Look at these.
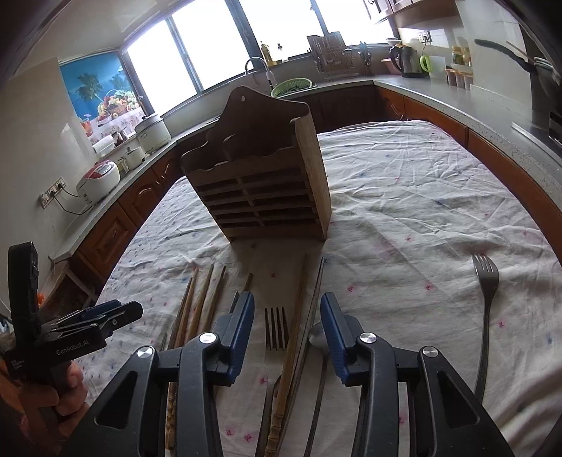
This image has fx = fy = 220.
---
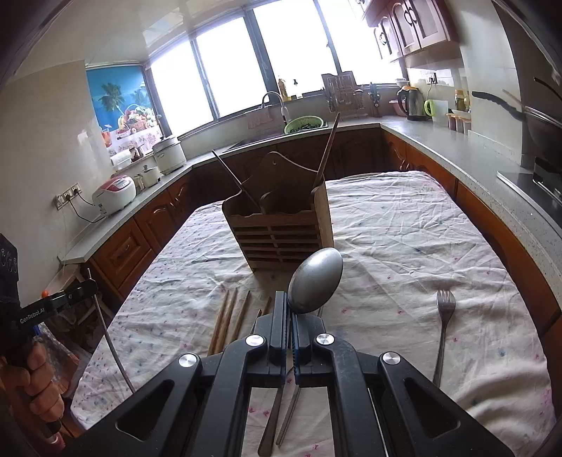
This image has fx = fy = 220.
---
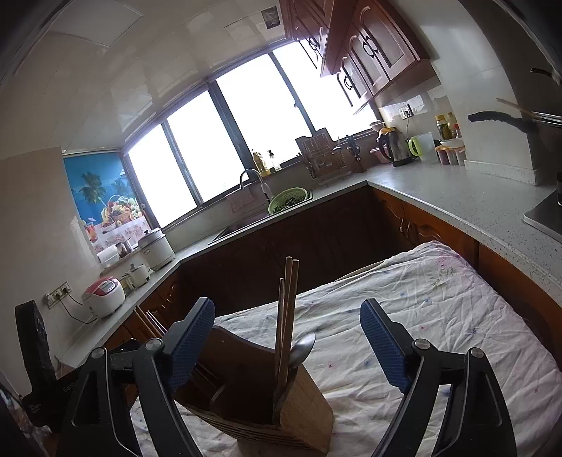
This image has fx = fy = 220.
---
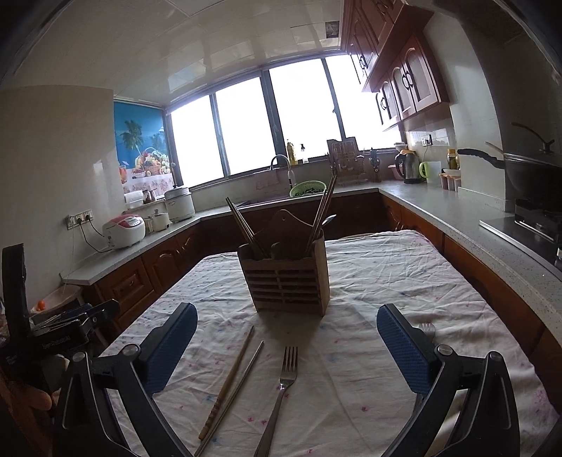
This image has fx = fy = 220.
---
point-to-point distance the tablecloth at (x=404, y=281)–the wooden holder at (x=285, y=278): 253 millimeters
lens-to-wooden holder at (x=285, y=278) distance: 374 millimeters
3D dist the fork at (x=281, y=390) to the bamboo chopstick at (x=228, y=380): 80 millimeters
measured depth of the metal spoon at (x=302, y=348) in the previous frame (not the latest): 154 millimeters
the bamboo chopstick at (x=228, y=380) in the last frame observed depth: 258 millimeters
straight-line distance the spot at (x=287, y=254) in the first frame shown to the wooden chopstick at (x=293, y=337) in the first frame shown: 103 millimeters
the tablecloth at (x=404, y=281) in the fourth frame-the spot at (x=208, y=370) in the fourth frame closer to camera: the spot at (x=208, y=370) in the fourth frame
